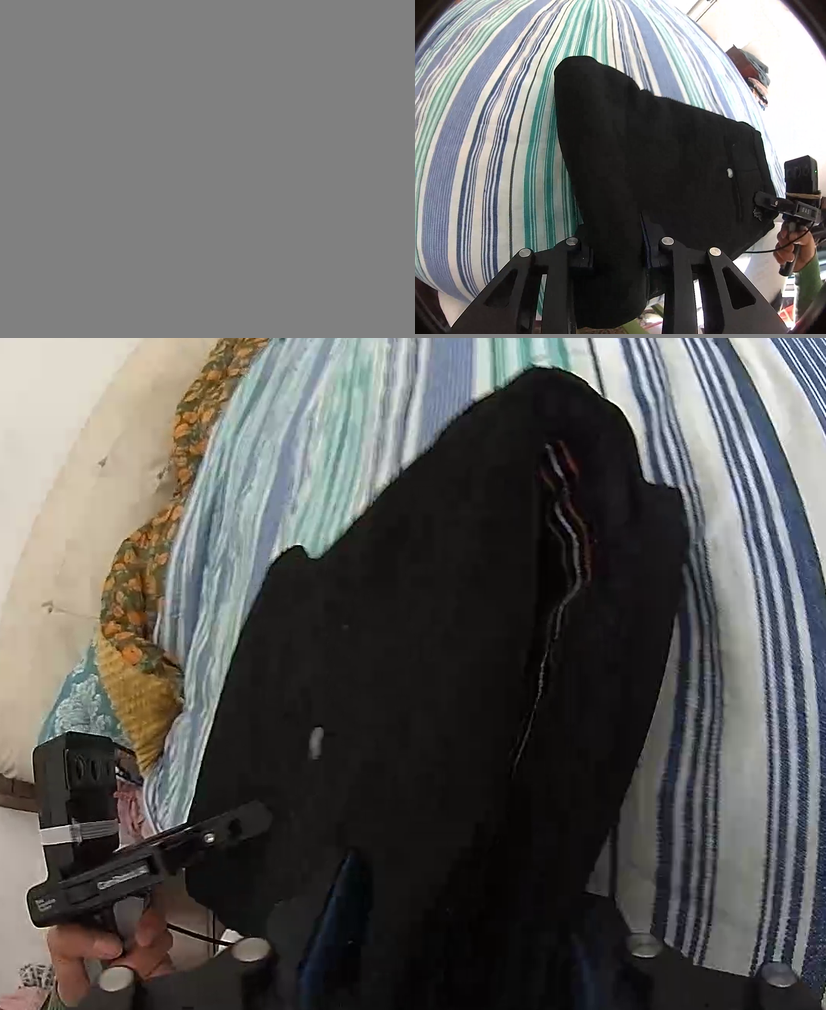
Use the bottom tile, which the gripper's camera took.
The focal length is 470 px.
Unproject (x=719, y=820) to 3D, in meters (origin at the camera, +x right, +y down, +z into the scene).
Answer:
(0.063, 0.028, 0.079)

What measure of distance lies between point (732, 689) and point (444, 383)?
0.780 feet

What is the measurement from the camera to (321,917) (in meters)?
0.083

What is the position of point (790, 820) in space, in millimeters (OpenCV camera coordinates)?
(71, 25, 66)

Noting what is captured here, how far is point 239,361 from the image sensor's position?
99.9 cm

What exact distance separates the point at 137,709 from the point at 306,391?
58.6 centimetres

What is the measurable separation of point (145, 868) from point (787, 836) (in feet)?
0.902

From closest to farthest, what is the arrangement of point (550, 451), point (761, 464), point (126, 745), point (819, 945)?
point (819, 945) → point (761, 464) → point (550, 451) → point (126, 745)

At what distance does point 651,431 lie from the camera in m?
0.123

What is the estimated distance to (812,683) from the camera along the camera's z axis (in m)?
0.070

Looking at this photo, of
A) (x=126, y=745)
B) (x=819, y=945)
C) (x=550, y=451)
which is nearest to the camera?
(x=819, y=945)

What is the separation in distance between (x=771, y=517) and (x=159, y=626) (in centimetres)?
91.1

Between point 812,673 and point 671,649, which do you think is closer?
point 812,673

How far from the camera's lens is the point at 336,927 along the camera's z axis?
3.34 inches

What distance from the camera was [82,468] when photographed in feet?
3.128

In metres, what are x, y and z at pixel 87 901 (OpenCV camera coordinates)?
(-0.186, 0.119, 0.198)

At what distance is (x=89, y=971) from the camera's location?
0.615 ft

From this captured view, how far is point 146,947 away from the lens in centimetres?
20.4

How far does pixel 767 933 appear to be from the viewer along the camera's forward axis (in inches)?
2.43

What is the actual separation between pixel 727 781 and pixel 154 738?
884 mm

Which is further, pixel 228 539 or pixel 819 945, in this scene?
pixel 228 539

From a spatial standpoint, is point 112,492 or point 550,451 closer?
point 550,451

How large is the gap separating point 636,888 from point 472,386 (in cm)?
23.7
